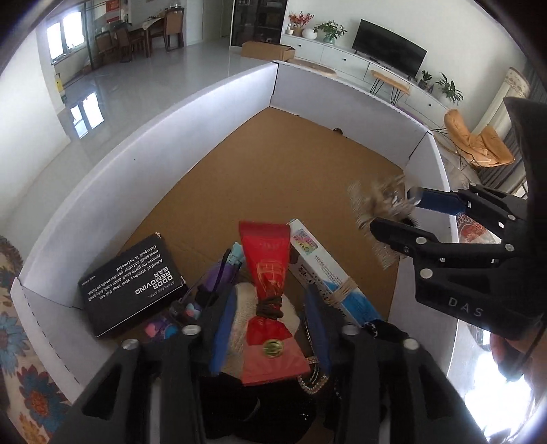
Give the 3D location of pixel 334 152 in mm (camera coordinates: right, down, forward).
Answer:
(107, -138, 312)

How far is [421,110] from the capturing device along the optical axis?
72.23 inches

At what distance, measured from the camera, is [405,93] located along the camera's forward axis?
167.2cm

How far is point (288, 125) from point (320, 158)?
0.307ft

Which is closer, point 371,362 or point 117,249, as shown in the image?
point 371,362

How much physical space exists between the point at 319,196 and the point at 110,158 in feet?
0.795

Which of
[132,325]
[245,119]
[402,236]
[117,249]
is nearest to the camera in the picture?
[402,236]

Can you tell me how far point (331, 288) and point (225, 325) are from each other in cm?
9.7

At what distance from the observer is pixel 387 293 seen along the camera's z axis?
0.212 metres

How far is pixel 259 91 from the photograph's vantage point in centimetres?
29.5

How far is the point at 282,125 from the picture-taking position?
32.7cm

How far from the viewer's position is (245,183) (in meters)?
0.255

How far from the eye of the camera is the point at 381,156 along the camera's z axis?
1.085ft

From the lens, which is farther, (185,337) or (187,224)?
(187,224)

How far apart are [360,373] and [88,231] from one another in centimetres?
22.3

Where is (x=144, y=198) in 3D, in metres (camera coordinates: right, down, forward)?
(-0.137, -0.043, 0.200)

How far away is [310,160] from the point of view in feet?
0.963

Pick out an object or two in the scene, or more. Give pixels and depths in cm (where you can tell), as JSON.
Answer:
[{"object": "red sweet packet", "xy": [267, 253]}, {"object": "white-walled box", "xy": [171, 137], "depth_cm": 18.9}, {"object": "black carton", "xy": [133, 283]}, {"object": "clear hair clip", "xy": [379, 205]}]
